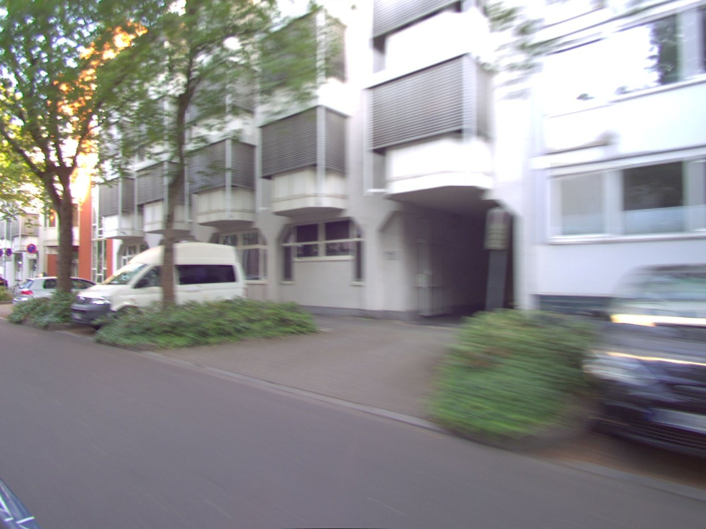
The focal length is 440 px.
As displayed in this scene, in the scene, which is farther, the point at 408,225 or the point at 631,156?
the point at 408,225

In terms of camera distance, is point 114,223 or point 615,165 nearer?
point 615,165

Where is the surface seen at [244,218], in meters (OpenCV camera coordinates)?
(-4.11, -1.69, 16.59)

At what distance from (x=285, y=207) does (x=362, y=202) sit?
2.47m

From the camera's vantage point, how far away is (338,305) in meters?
14.4

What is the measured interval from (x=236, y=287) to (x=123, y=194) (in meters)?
12.3

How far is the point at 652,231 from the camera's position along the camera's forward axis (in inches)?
353

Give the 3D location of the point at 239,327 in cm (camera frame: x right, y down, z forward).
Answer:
(-249, 135, 957)

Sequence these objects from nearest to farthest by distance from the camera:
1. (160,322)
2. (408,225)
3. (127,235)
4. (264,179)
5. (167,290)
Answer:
(160,322), (167,290), (408,225), (264,179), (127,235)

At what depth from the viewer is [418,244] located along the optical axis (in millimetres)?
13573

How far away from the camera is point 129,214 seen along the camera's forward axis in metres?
22.4

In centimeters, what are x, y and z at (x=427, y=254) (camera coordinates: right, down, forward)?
(228, -30, 1362)

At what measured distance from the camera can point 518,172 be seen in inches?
416

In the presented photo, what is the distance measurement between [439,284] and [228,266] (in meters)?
6.69

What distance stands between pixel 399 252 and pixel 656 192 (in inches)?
293

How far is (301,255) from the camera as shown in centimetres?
1736

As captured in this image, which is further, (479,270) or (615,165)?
(479,270)

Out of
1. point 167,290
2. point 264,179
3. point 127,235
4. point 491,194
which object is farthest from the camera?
point 127,235

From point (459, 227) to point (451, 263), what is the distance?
141 cm

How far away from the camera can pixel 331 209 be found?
553 inches

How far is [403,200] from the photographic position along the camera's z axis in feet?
41.2

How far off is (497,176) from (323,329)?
5.68 meters

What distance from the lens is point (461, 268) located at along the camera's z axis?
52.0 ft
